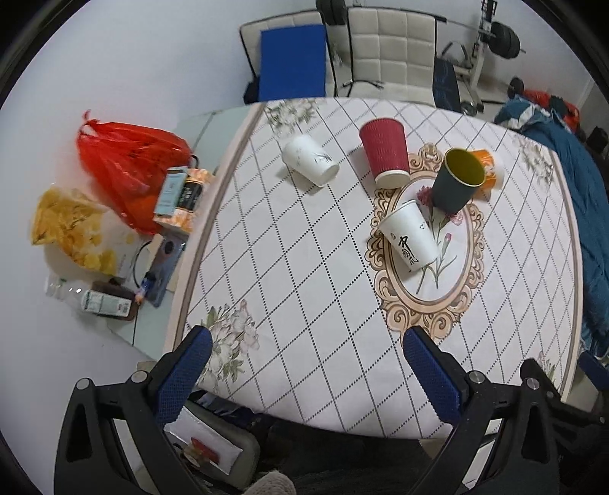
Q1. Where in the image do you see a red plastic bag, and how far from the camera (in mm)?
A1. (129,164), 363 mm

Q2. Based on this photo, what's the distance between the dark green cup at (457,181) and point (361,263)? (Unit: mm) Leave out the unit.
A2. 193

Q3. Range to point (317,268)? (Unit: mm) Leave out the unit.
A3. 371

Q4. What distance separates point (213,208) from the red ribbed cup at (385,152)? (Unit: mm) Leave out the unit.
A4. 347

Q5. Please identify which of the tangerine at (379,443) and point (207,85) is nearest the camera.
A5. no tangerine in view

